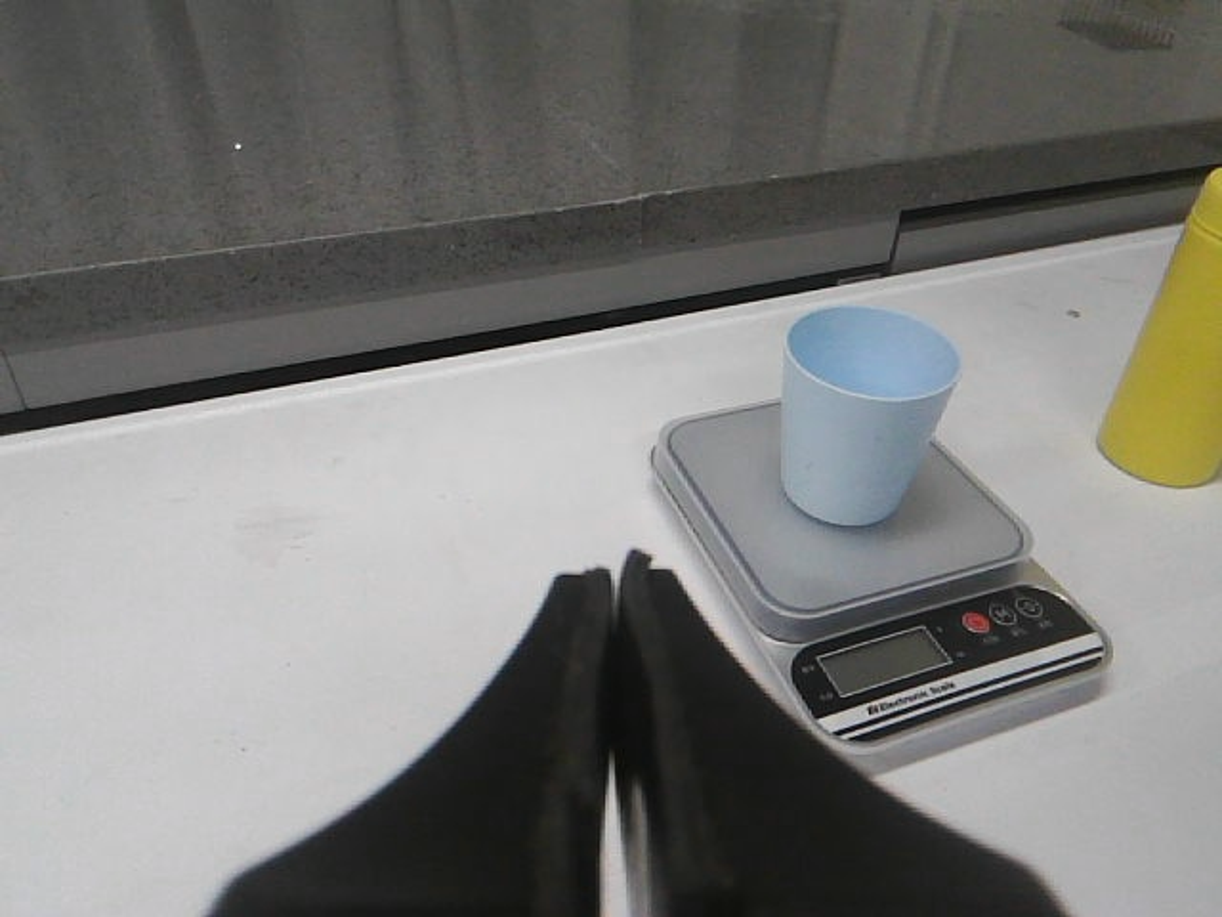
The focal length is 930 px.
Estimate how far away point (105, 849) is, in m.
0.343
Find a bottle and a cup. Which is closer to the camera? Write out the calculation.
Bottle: at (1159, 430), depth ~ 50.0 cm
Cup: at (871, 373), depth ~ 44.1 cm
Comparison: 44.1 < 50.0
Answer: cup
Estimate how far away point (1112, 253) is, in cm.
75.9
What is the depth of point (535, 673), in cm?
9.3
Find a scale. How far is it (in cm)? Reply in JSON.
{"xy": [913, 631], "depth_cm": 41.1}
